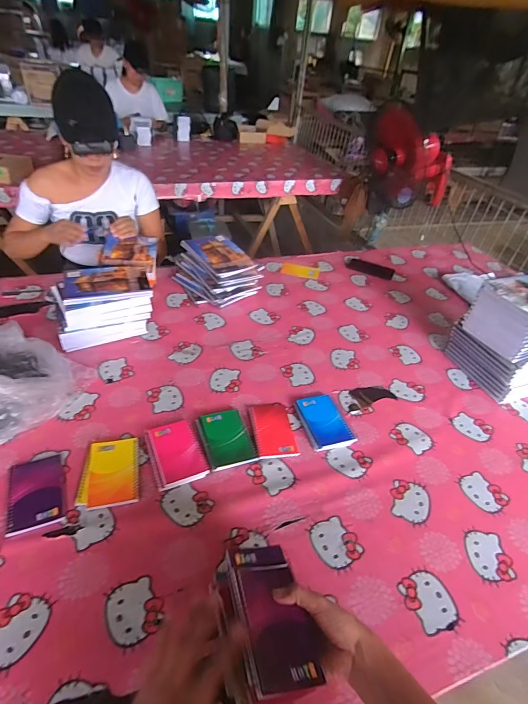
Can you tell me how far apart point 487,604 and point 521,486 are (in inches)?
10.67

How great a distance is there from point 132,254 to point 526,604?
1.177 metres

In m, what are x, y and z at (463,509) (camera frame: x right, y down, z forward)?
(0.373, 0.293, 0.717)

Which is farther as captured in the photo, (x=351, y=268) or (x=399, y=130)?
(x=399, y=130)

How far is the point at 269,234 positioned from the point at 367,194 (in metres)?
0.764

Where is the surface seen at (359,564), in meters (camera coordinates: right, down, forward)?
(0.154, 0.343, 0.621)

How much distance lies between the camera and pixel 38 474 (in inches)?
26.99

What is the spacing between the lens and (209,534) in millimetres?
631

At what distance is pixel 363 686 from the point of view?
0.428 m

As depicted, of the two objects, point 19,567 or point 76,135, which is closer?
point 19,567

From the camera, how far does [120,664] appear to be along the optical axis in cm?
49.5

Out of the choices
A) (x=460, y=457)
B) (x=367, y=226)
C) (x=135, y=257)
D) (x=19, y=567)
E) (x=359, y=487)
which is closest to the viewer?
(x=19, y=567)

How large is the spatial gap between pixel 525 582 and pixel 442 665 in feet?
0.700

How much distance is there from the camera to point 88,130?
122.0 cm

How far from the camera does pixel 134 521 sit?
0.636m

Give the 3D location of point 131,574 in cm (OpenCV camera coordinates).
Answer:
(-19.8, 33.3, 57.5)

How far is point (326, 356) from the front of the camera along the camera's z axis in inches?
40.29

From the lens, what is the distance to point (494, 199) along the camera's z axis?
1.669 meters

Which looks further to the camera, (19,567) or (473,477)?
(473,477)

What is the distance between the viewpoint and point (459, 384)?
99.2 cm

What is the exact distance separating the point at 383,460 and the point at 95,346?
73.0 centimetres

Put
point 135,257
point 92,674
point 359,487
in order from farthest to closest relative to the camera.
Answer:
point 135,257
point 359,487
point 92,674

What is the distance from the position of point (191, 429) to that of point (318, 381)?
13.06 inches
